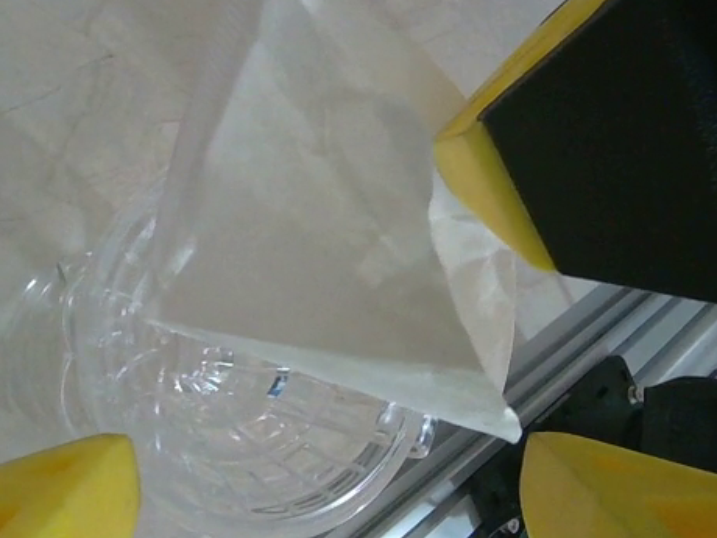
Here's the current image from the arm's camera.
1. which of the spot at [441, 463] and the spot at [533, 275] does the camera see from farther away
the spot at [533, 275]
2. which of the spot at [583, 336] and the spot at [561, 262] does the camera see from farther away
the spot at [583, 336]
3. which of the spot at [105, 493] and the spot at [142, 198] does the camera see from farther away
the spot at [142, 198]
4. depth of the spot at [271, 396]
32.7 cm
